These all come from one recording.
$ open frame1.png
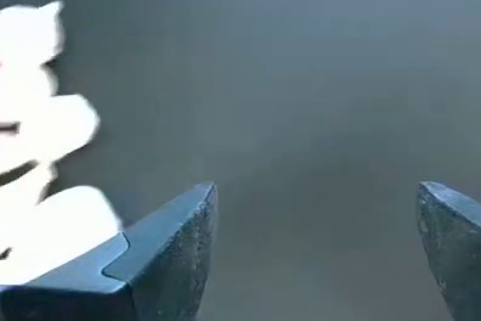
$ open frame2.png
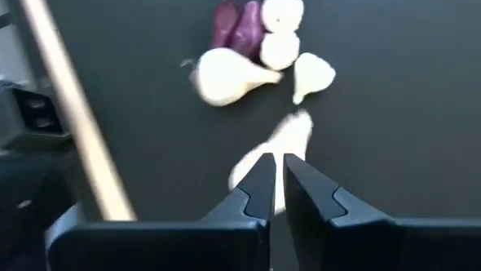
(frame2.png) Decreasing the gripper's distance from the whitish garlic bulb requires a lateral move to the right.
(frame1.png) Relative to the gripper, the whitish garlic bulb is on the left.
